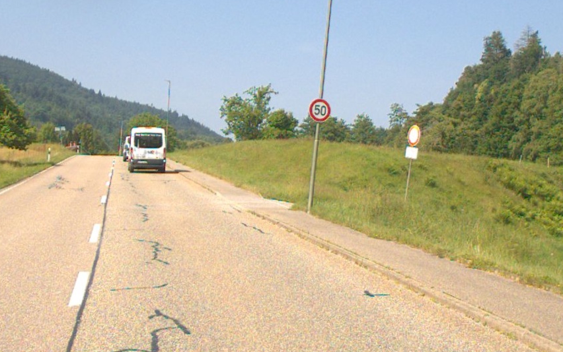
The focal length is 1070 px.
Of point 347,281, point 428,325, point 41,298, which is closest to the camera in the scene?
point 428,325

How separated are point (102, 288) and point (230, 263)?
3.17 metres

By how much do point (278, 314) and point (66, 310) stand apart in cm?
207

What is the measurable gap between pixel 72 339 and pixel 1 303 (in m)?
2.34

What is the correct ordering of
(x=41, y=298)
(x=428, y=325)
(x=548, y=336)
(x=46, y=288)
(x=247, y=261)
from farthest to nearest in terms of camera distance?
(x=247, y=261) → (x=46, y=288) → (x=41, y=298) → (x=428, y=325) → (x=548, y=336)

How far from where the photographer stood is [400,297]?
37.9ft

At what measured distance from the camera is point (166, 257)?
50.8ft

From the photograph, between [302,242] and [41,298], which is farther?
[302,242]

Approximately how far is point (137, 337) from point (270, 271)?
5191mm

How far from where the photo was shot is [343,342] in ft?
28.8

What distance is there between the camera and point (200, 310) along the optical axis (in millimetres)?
10467

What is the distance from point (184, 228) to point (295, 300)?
401 inches

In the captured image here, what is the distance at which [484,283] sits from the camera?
41.1 feet

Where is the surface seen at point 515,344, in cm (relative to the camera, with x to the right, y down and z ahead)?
(192, 131, 881)

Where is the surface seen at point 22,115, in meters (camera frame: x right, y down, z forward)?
(-16.61, -3.74, 68.24)

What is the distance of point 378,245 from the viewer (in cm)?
1766

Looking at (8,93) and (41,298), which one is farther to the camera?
(8,93)

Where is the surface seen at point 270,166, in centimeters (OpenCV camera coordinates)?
(-58, -47, 5489)

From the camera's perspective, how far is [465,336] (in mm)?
9187

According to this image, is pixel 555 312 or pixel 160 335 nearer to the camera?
pixel 160 335

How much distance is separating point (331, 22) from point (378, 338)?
19.9m

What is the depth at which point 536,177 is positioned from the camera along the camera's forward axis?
72169 millimetres

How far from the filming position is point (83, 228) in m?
20.5
